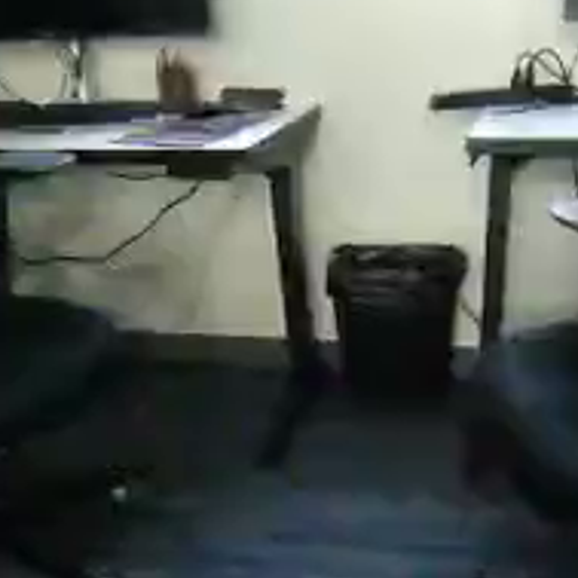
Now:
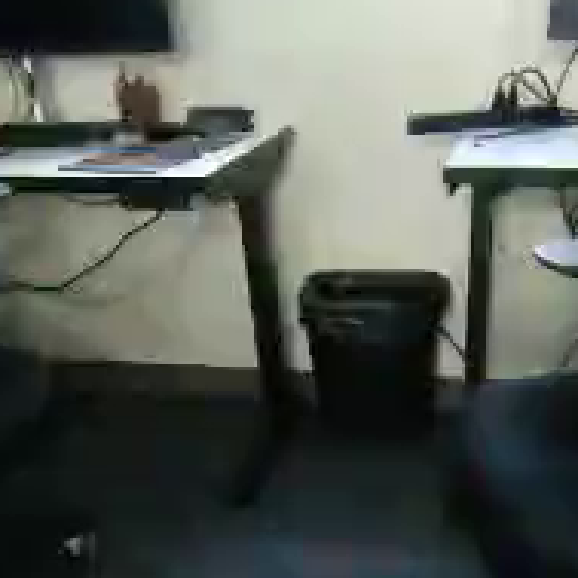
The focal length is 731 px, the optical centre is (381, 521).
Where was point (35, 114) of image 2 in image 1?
[79, 95]
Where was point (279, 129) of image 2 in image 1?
[312, 106]
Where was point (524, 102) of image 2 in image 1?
[540, 80]
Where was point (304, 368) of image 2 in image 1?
[330, 336]
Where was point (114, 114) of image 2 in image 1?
[155, 94]
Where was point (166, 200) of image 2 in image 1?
[208, 171]
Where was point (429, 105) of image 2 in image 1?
[452, 83]
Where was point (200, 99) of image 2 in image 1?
[235, 81]
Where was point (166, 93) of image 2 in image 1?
[203, 75]
